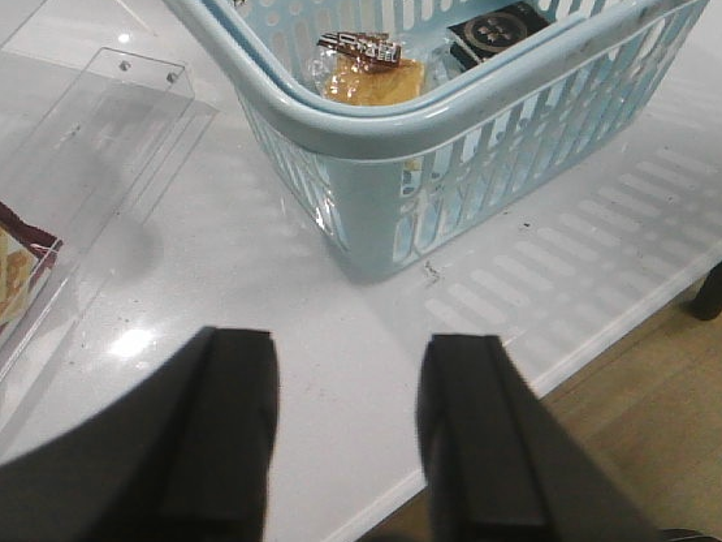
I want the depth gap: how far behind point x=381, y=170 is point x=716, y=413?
35 in
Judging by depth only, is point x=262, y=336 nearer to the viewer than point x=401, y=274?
yes
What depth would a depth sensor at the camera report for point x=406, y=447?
14 in
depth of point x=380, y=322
16 in
